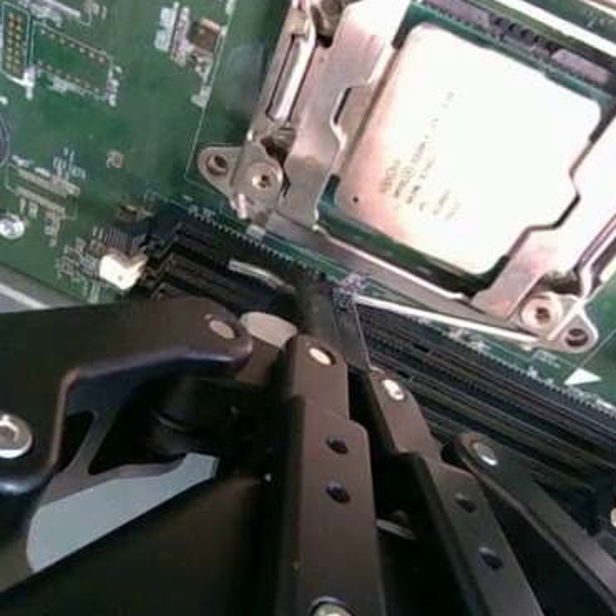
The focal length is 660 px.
Is the chip at pixel (x=490, y=145) more than 30mm wide? (yes/no)
Answer: yes
Horizontal position check: is the chip at pixel (x=490, y=145) right or left of the green board at pixel (x=68, y=55) in the image?
Answer: right
To place the green board at pixel (x=68, y=55) at the thin silver locking rod at pixel (x=439, y=316), which direction across the image would it travel, left or right?
Answer: right
